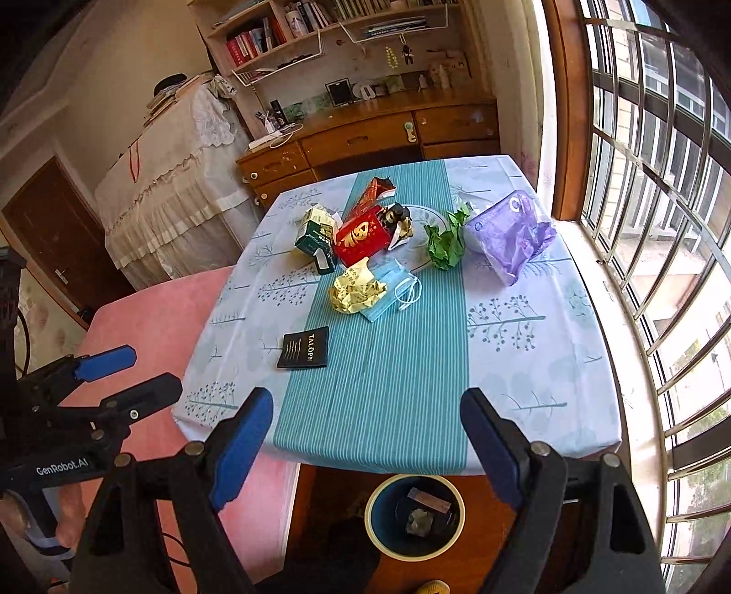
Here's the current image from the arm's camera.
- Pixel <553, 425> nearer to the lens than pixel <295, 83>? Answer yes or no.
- Yes
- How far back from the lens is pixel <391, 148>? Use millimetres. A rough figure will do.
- 1002 mm
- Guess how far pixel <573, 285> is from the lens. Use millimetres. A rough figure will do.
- 312 mm
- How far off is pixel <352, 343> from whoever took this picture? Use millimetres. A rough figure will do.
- 366 mm
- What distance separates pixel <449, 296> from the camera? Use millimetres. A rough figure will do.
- 366 mm
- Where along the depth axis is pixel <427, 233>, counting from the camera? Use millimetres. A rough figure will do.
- 420 mm
